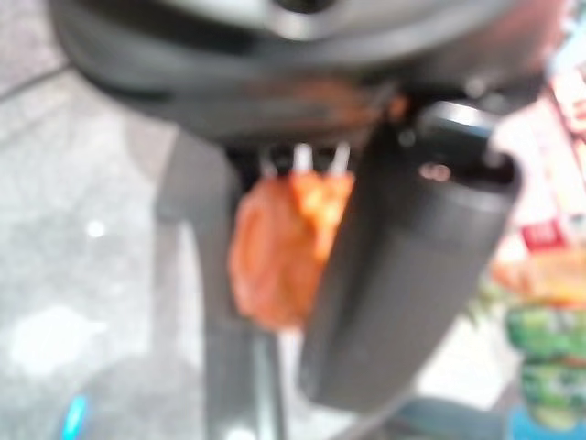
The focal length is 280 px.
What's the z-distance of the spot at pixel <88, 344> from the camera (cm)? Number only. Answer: 11.6
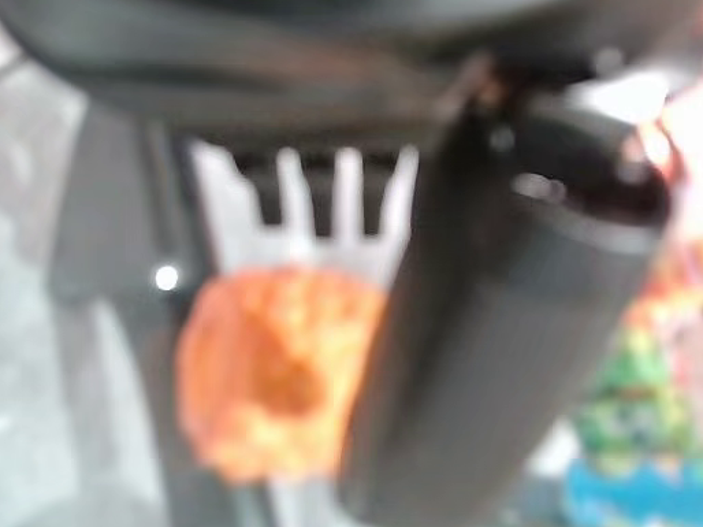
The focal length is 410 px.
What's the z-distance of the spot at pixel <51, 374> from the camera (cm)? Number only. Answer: 15.6
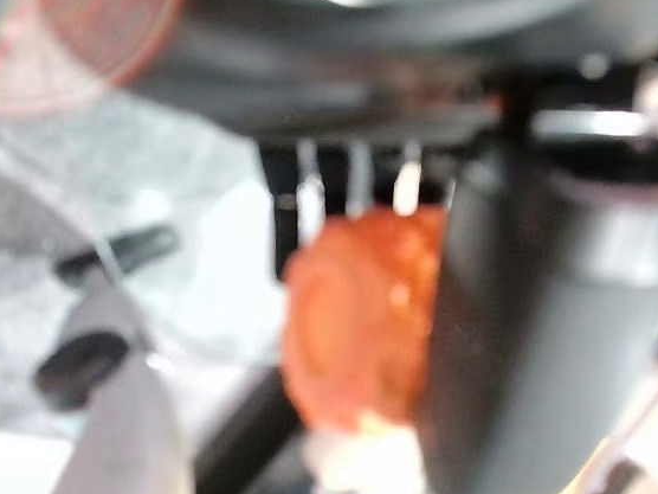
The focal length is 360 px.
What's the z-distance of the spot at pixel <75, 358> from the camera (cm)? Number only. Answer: 32.8
